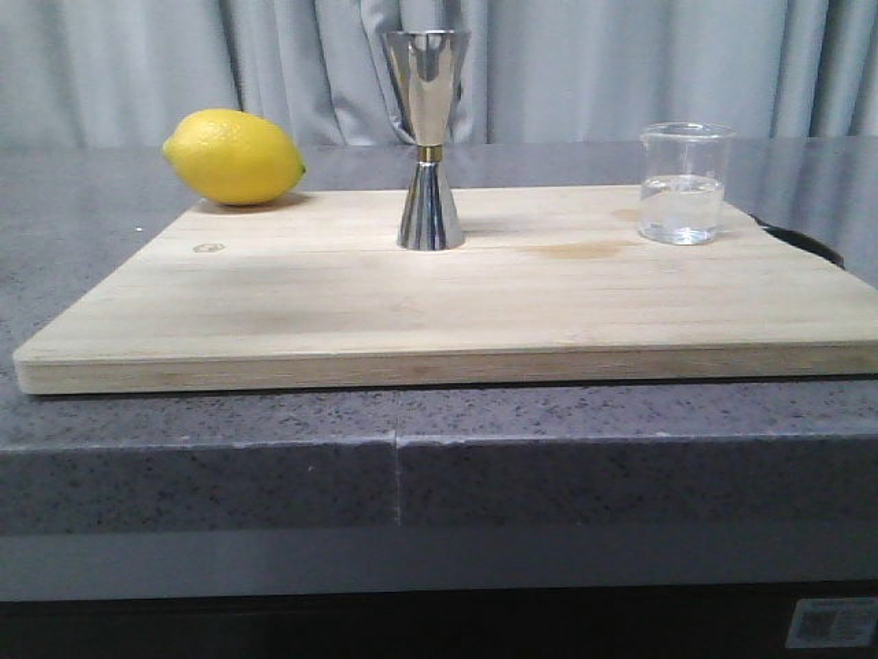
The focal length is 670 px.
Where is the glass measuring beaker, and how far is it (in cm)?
(678, 206), 37.3 cm
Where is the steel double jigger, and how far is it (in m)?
(430, 61), 0.348 m
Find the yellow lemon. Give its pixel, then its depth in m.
(231, 157), 0.437 m
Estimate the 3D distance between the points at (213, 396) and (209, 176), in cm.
21.9
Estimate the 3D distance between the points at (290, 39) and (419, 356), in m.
0.62
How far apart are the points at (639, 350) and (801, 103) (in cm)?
70.3
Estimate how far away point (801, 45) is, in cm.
78.9
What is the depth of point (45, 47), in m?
0.77
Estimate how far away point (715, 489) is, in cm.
25.1
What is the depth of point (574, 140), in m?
0.85
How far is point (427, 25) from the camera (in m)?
0.75
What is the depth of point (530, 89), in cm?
83.8
